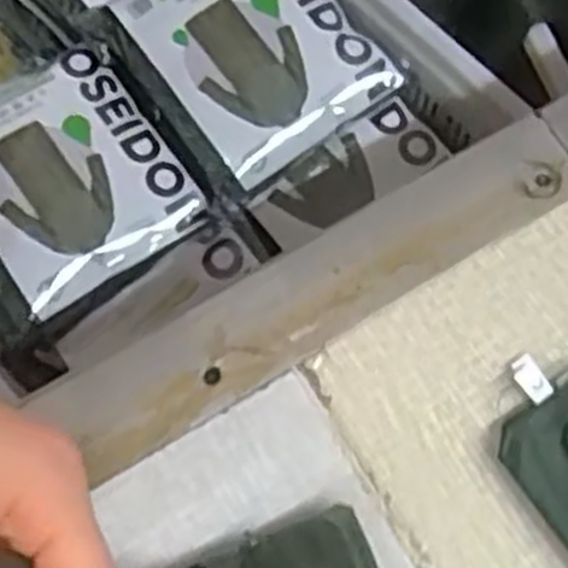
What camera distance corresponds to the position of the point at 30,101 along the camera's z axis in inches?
39.84

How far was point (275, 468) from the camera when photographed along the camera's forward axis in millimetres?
413

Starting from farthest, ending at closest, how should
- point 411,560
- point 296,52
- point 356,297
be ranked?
point 296,52 → point 356,297 → point 411,560

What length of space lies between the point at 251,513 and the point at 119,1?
0.74 meters

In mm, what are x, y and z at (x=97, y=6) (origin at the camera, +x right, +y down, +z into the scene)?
(-202, -300, 1022)

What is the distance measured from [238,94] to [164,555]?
2.144ft

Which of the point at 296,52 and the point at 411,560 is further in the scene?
the point at 296,52

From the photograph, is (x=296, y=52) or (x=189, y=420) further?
(x=296, y=52)

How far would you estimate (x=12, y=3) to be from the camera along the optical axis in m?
1.16

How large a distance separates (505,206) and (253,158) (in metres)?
0.55

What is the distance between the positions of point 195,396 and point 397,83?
2.204 ft

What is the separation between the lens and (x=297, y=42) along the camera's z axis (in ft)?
3.25

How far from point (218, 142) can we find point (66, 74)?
7.55 inches

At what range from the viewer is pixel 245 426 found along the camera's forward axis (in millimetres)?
419

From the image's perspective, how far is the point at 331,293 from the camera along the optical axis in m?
0.44

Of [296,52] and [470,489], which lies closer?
[470,489]

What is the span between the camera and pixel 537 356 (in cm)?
42.9

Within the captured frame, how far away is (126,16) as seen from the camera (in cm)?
99.7

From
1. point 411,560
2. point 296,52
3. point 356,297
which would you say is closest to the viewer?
point 411,560

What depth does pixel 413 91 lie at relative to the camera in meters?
1.04

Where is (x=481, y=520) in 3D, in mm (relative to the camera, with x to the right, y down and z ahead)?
(82, 97, 404)

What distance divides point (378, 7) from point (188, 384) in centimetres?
70.4

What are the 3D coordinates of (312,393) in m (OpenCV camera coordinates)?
(0.013, 0.047, 0.426)
